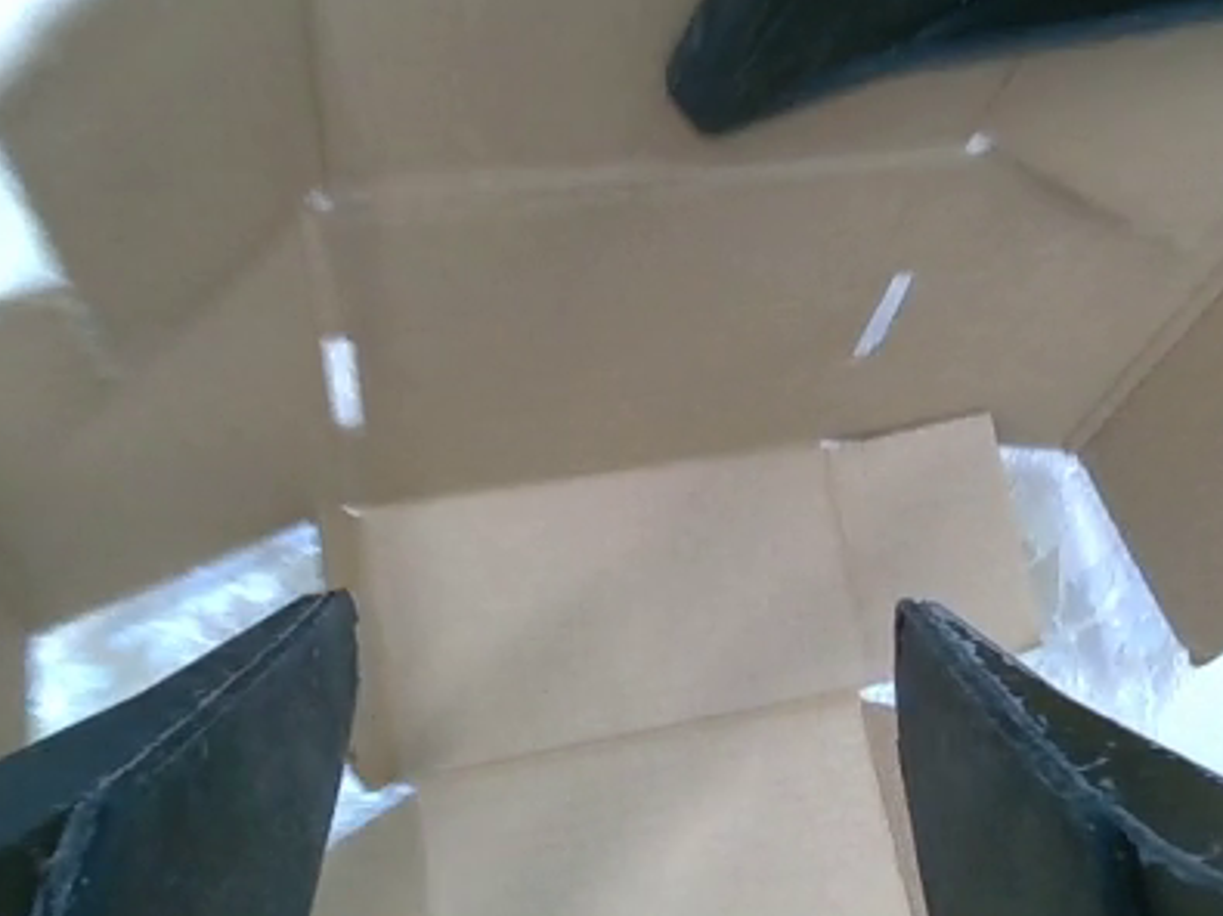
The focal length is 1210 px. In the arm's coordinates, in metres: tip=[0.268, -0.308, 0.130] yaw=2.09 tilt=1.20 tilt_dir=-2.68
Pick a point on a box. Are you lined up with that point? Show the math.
Box: pixel (630, 400)
Where the gripper would land if lowered straight down: (562, 731)
Offset right in the picture ~ 0.011 m
Offset up in the picture ~ 0.063 m
Picture right, in the arm's axes = (cos(yaw), sin(yaw)) = (cos(2.09), sin(2.09)) = (-0.496, 0.868)
Picture up, in the arm's axes = (-sin(yaw), cos(yaw)) = (-0.868, -0.496)
Move = offset right * picture right + offset up * picture up = 0.011 * (-0.496, 0.868) + 0.063 * (-0.868, -0.496) = (-0.060, -0.022) m
New position = tip + move = (0.268, -0.308) + (-0.060, -0.022) = (0.208, -0.330) m
Length of the move = sqrt((-0.060)**2 + (-0.022)**2) = 0.064 m
Lined up (within 0.02 m)? 0.064 >= 0.02, so no
